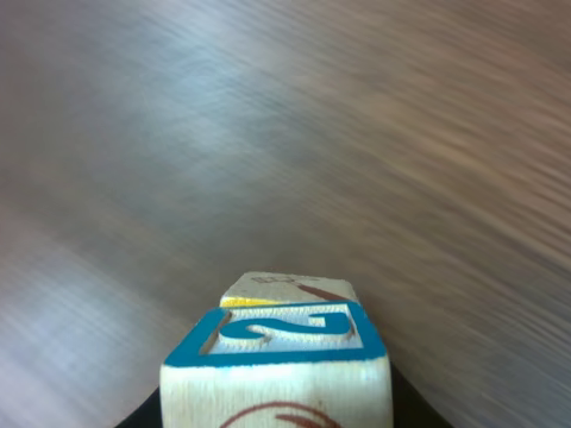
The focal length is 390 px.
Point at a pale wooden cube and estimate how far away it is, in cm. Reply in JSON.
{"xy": [280, 366], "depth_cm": 6.3}
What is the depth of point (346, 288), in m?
0.110
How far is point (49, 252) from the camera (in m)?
0.143
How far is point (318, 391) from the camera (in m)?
0.062
